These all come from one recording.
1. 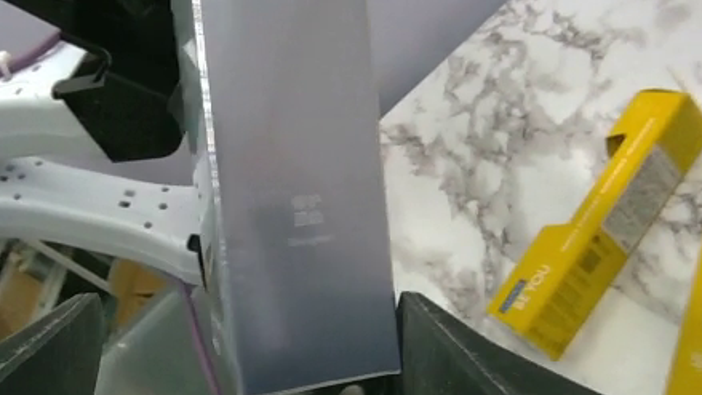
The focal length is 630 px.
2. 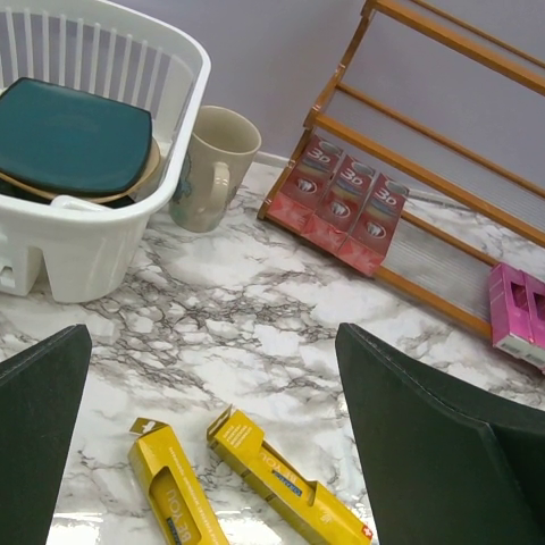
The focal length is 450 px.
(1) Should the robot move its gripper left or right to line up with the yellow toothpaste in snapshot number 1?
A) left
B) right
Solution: B) right
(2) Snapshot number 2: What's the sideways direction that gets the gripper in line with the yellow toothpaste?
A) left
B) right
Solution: A) left
